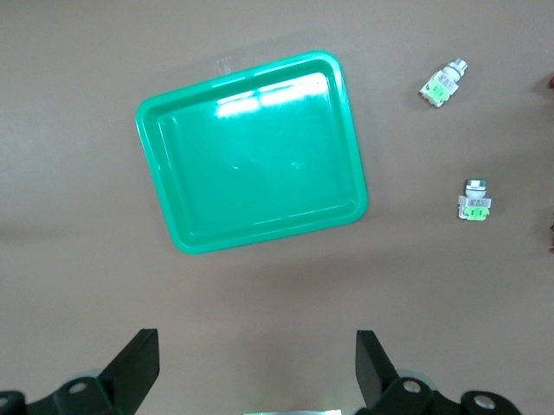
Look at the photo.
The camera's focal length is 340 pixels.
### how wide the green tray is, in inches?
I'd put it at 13.1in.

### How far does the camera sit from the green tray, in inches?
Looks like 21.9in.

